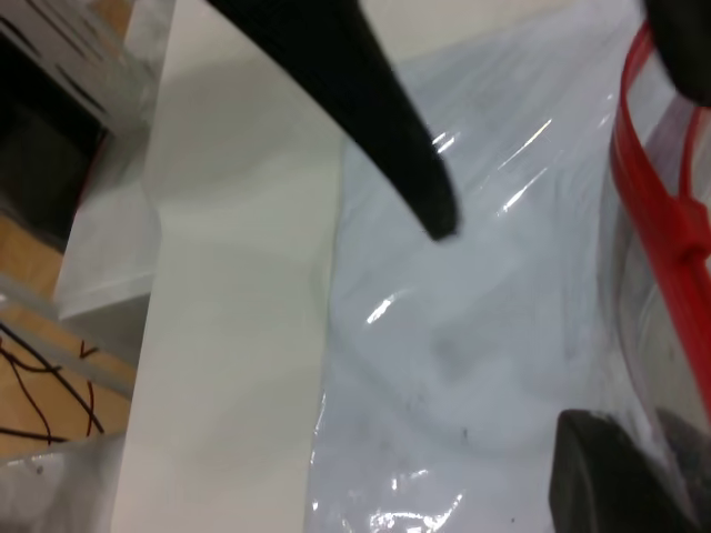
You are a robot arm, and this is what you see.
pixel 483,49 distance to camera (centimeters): 35.5
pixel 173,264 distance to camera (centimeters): 39.7
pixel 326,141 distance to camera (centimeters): 38.2
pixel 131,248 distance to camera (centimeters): 84.4
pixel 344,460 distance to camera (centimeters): 27.6
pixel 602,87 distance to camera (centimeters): 30.7
